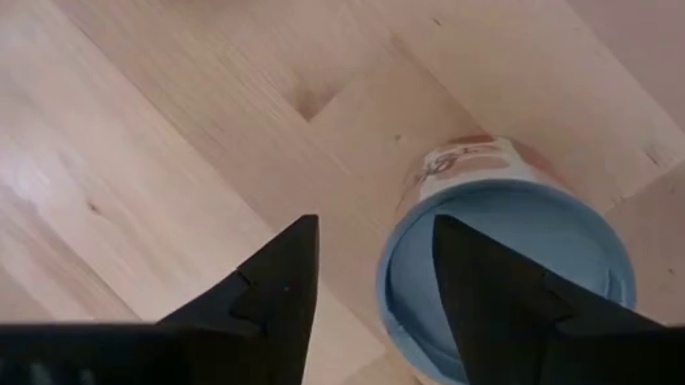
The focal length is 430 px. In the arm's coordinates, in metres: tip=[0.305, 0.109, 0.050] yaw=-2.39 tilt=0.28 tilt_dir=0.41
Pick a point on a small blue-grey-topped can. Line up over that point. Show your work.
Small blue-grey-topped can: at (487, 182)
Going straight down, the gripper lands at: (391, 213)
Error right in the image ≈ 0.024 m
Error up in the image ≈ 0.013 m
Image right, in the arm's axes = (cos(yaw), sin(yaw)) = (cos(-2.39), sin(-2.39)) = (-0.731, -0.683)
Image up, in the arm's axes = (-sin(yaw), cos(yaw)) = (0.683, -0.731)
Move = error right · image right + error up · image up = 0.024 · (-0.731, -0.683) + 0.013 · (0.683, -0.731) = (-0.009, -0.026) m
Goal = tip + move = (0.305, 0.109) + (-0.009, -0.026) = (0.296, 0.083) m
Length of the move = √((-0.009)² + (-0.026)²) = 0.028 m
Lined up before the move (within 0.02 m)? 0.028 ≥ 0.02, so no
